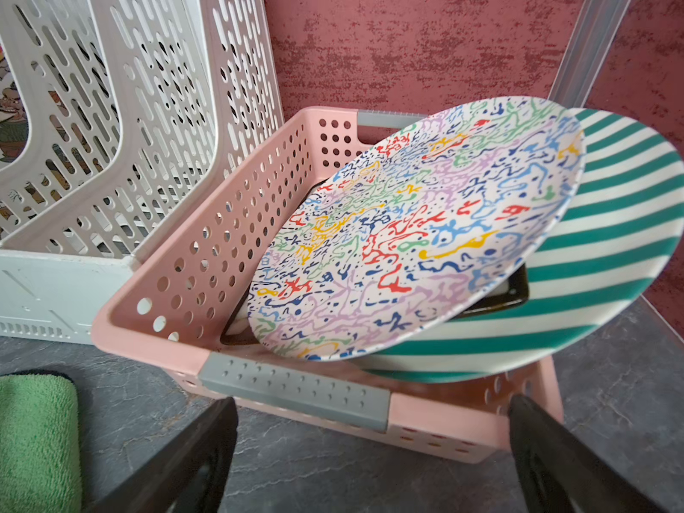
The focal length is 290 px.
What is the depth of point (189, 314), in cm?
19.1
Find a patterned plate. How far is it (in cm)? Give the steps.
Position in the image: (434, 214)
Endpoints: (259, 340), (574, 117)
Apparent size = sqrt((574 - 259)^2 + (340 - 117)^2) = 386 px
Physical size: about 22.8 cm
Depth = focal length * physical size / apparent size = 290 * 22.8 / 386 = 17.1 cm
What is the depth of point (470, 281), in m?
0.132
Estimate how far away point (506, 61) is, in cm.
37.8
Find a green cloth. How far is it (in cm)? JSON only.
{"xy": [29, 458], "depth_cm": 15.4}
